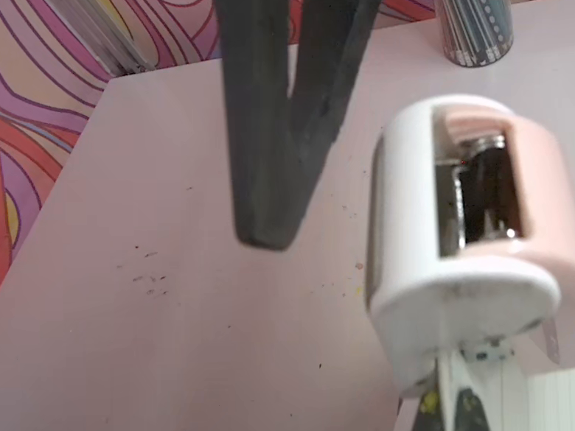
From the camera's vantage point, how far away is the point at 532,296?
7.1 centimetres

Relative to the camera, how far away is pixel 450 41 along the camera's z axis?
0.511 m

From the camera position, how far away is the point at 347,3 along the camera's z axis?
4.11 inches

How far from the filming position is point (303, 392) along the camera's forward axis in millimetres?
420

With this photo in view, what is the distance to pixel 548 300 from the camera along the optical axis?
0.236 ft

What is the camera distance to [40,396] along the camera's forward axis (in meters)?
0.532

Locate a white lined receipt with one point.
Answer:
(567, 420)

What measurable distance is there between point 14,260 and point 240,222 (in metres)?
0.626

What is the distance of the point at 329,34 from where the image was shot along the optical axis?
10.3 cm

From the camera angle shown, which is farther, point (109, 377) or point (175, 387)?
point (109, 377)

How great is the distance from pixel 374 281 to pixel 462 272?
0.016m

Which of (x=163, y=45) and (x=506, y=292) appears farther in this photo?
(x=163, y=45)

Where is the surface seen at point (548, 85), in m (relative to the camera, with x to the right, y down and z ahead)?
(0.268, -0.125, 0.457)

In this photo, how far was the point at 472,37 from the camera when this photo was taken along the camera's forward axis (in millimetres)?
486

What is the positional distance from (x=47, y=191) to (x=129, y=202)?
0.136 meters

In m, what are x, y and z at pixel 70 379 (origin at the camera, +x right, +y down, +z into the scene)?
(-0.173, 0.127, 0.528)

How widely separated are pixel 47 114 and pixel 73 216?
146 millimetres
